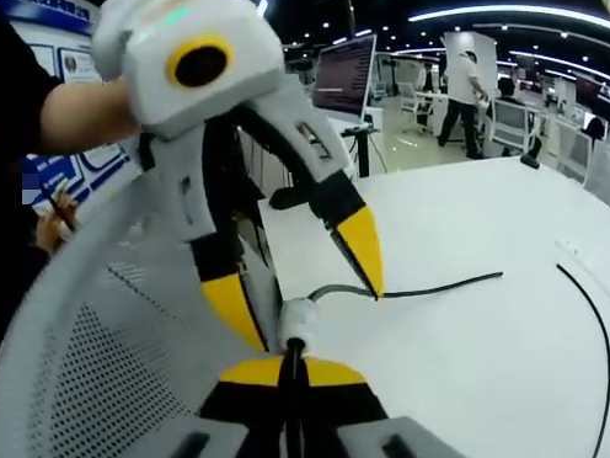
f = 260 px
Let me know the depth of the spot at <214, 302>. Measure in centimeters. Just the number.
11.5

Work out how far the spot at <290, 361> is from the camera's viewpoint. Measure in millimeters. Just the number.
105

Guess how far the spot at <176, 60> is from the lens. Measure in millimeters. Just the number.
74

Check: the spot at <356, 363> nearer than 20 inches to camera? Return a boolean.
true

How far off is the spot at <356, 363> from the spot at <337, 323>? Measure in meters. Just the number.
0.063

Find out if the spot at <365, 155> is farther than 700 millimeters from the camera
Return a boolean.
true

